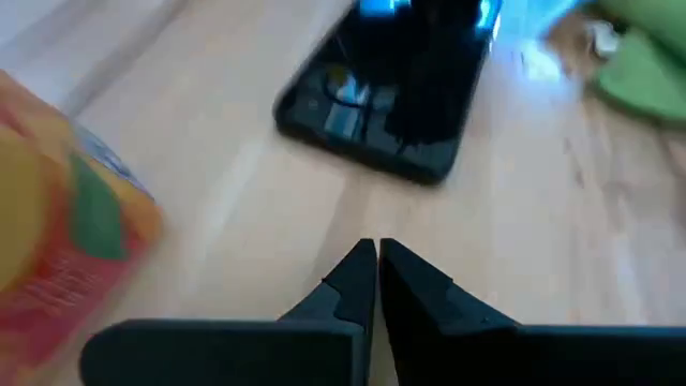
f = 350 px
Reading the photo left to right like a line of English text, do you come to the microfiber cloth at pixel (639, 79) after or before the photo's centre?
after
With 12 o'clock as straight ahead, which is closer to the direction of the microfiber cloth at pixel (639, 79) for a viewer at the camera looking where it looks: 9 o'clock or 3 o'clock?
3 o'clock
